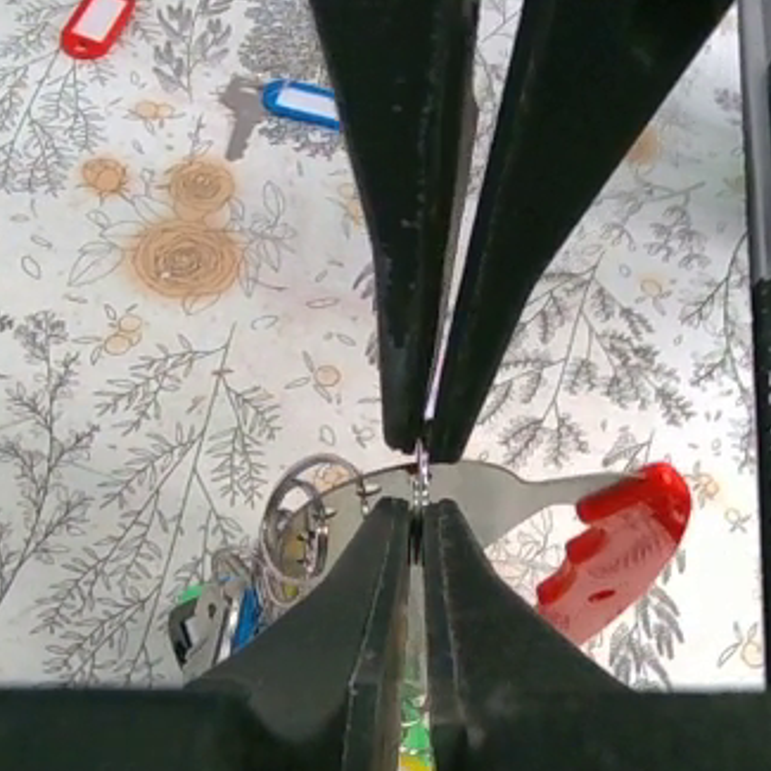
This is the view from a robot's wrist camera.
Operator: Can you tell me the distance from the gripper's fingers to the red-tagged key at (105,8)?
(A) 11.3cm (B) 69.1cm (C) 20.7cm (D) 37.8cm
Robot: (D)
